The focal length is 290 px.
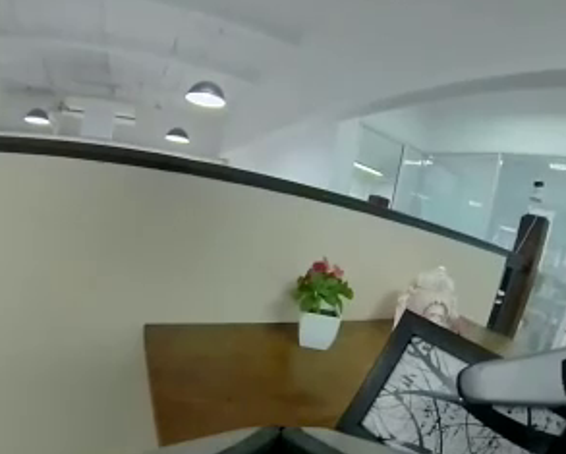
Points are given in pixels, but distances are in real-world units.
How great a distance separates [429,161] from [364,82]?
77.79 inches

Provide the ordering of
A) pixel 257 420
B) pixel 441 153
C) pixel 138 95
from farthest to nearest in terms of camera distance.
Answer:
1. pixel 138 95
2. pixel 441 153
3. pixel 257 420

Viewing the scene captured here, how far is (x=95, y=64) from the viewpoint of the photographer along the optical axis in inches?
164.97

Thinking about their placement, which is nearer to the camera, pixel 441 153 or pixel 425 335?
pixel 425 335

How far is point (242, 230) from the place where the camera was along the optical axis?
0.50 meters

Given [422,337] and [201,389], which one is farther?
[201,389]

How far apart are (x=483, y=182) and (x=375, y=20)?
7.811 ft

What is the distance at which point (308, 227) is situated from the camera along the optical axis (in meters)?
0.57

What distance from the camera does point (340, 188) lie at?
11.590 ft

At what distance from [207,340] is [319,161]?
11.149 feet

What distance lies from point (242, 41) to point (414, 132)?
267.5cm

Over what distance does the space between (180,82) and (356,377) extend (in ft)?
18.16

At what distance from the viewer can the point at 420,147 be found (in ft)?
13.48

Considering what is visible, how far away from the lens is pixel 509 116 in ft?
9.70

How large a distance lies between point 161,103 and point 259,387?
20.091 feet

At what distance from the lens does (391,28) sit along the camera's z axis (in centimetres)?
259.2

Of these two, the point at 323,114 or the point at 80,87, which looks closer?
the point at 323,114

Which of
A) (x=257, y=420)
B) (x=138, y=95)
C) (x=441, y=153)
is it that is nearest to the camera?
(x=257, y=420)

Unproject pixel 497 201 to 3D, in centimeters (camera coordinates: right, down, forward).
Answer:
(271.6, -41.2, 329.6)

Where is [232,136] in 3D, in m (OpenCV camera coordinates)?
(-0.900, -1.674, 5.287)

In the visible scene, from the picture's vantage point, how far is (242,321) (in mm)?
518

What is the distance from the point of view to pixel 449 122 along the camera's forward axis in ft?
11.56

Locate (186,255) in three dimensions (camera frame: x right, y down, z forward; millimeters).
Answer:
(-158, 45, 460)
